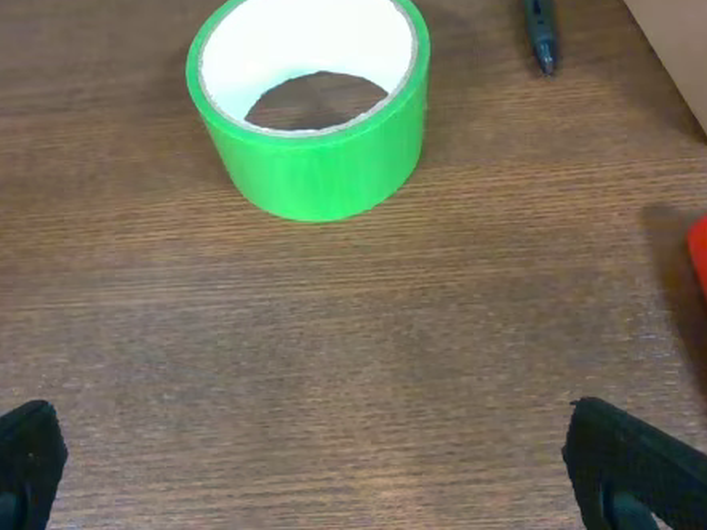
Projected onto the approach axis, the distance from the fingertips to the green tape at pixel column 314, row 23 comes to 17cm.
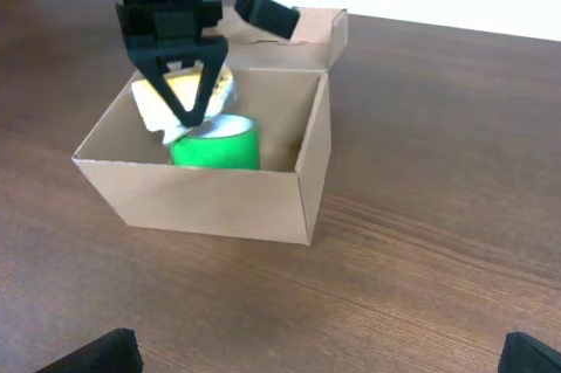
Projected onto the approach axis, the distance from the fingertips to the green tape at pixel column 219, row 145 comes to 26cm.
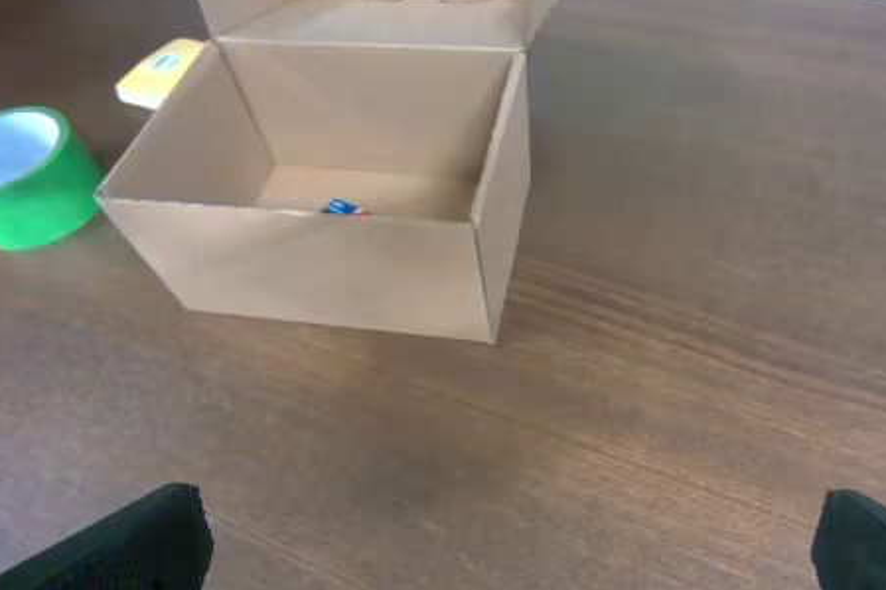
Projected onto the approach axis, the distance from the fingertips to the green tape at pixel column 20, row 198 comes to 31cm.
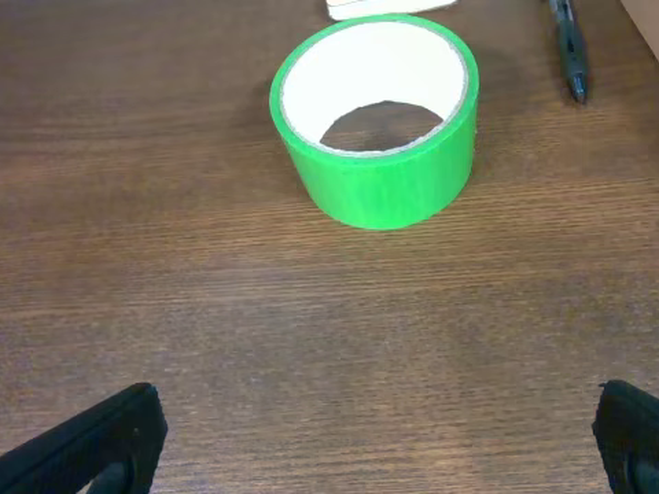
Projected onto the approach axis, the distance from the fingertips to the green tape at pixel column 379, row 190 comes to 10cm.
